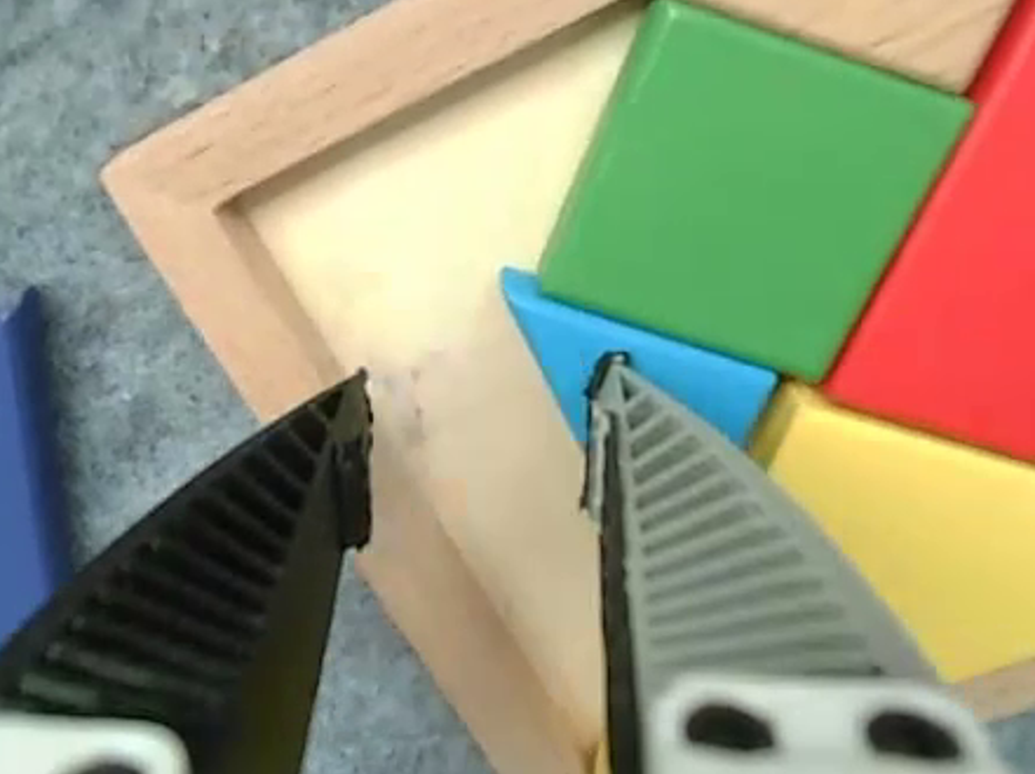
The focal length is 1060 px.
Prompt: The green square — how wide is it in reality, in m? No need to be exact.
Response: Close to 0.04 meters.

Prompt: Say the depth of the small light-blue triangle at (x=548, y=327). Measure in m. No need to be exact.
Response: Approximately 0.12 meters.

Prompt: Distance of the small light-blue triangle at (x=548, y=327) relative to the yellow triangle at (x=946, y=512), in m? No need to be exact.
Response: They're about 0.05 meters apart.

